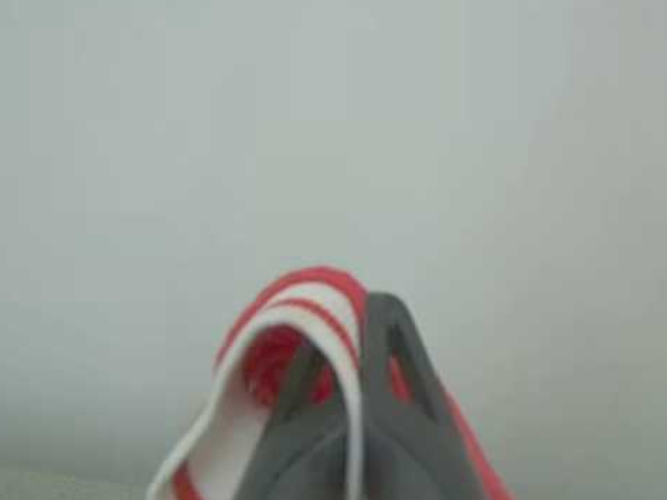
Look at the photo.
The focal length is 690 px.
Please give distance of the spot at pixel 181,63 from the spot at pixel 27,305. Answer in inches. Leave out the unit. 7.4
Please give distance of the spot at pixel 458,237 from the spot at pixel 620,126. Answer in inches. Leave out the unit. 3.8
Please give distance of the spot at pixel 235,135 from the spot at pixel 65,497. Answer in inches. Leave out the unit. 7.5
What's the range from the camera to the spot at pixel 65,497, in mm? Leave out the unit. 255
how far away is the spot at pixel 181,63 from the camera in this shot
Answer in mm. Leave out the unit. 343
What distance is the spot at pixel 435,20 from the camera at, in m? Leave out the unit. 0.322
